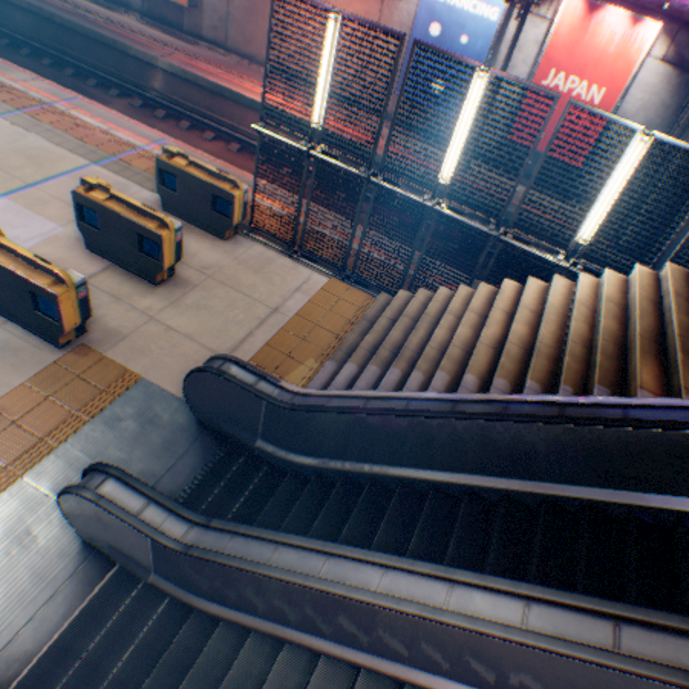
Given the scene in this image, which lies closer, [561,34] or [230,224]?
[230,224]

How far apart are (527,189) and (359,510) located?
223 inches

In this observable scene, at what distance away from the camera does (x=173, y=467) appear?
6.98 meters

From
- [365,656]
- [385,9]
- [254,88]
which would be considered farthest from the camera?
[254,88]

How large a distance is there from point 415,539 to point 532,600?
2061 millimetres

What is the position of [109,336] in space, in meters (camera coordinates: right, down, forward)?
(-3.77, -0.18, 8.33)

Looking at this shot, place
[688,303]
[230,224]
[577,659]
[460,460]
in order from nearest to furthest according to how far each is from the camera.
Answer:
[577,659], [460,460], [688,303], [230,224]

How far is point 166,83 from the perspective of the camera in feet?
58.2

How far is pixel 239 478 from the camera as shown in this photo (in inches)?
278

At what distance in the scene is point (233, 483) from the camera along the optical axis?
7.00 meters

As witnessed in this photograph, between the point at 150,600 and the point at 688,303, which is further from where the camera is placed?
the point at 688,303

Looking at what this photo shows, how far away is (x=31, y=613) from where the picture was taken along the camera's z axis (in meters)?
5.67

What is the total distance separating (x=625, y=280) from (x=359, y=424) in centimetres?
509

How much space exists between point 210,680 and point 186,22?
860 inches

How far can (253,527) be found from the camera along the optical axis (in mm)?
4919

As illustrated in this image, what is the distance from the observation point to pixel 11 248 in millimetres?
7331

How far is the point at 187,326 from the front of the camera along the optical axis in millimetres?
8783

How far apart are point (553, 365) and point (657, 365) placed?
1.25m

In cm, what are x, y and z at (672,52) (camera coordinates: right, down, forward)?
(940, -834, 1254)

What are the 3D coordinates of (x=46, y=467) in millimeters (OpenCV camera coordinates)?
(-3717, 1511, 6715)

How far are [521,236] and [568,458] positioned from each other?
15.5 ft

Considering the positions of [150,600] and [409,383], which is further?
[409,383]

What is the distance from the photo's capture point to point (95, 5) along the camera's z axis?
65.4 ft
